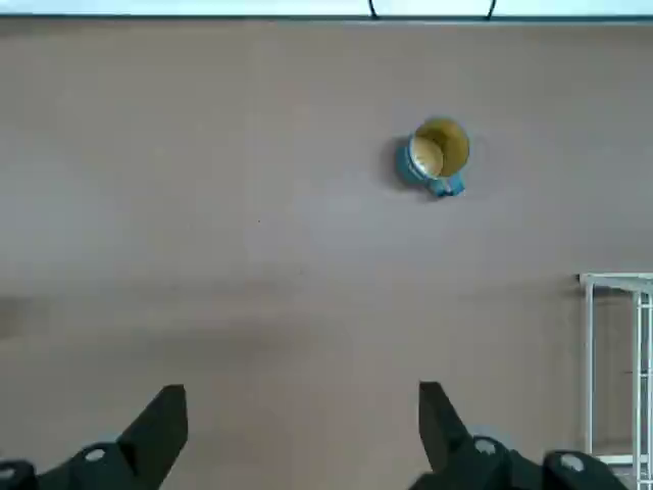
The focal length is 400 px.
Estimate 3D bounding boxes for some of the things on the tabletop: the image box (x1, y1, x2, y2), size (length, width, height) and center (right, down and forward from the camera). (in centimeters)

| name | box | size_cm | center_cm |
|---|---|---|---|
| blue mug | [396, 118, 469, 197] | [9.4, 8.9, 8.8] | [14.5, -12.3, 54.8] |

